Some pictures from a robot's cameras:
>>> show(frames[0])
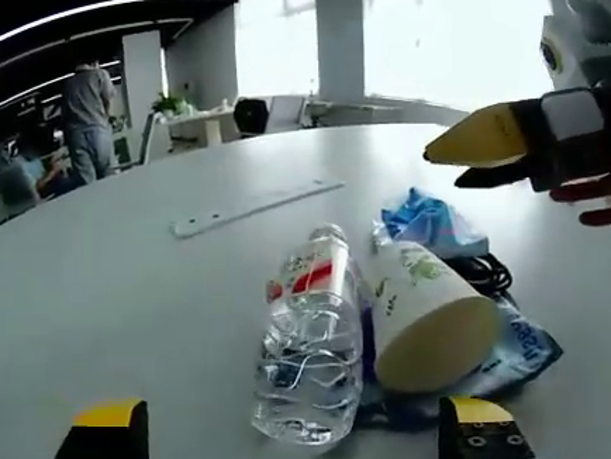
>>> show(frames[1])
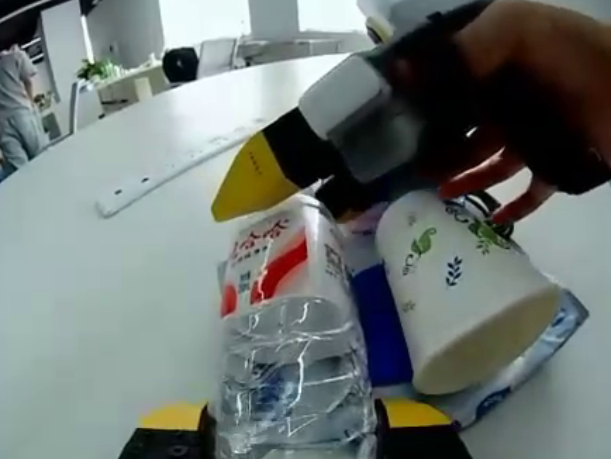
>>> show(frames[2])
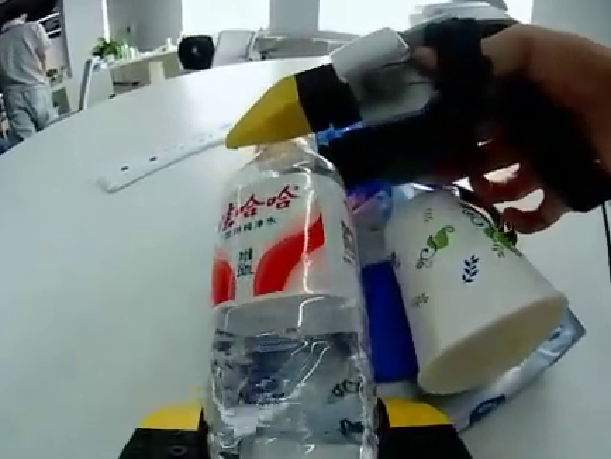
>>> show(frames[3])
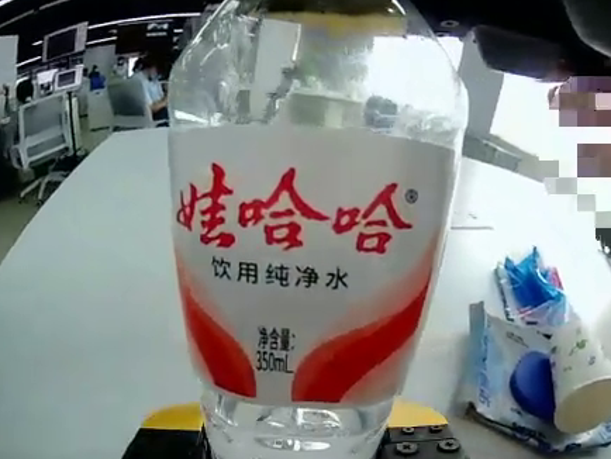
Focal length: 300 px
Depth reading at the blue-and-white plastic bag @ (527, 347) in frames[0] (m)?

0.162 m

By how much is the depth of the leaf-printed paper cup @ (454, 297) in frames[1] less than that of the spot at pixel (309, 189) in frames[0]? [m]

0.400 m

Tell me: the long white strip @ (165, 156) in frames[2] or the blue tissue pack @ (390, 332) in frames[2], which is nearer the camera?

the blue tissue pack

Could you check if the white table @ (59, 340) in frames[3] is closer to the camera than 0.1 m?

nope

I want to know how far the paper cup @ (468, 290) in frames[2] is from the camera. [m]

0.086 m

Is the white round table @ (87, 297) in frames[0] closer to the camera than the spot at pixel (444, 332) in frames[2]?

nope

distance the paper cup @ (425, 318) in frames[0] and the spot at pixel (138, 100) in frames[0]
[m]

5.590 m

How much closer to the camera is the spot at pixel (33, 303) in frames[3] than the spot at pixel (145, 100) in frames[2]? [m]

0.374 m

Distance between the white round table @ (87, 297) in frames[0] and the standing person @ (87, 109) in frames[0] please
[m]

2.383 m

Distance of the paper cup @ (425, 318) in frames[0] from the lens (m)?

0.124 m

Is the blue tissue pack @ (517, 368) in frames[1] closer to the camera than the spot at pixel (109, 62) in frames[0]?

yep

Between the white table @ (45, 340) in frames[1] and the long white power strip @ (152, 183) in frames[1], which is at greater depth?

the long white power strip

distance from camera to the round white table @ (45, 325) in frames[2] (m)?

0.129 m

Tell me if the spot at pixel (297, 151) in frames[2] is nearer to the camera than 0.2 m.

yep

